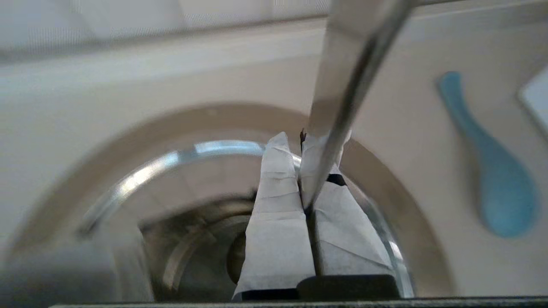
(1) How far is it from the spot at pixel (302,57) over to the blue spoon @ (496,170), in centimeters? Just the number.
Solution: 20.0
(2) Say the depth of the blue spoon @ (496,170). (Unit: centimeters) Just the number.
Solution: 22.7
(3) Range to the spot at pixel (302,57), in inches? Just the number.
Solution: 11.0
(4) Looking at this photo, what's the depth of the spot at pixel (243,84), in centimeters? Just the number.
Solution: 26.5
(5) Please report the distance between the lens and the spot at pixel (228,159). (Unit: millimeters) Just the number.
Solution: 232
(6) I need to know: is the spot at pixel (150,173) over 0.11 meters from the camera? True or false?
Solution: true
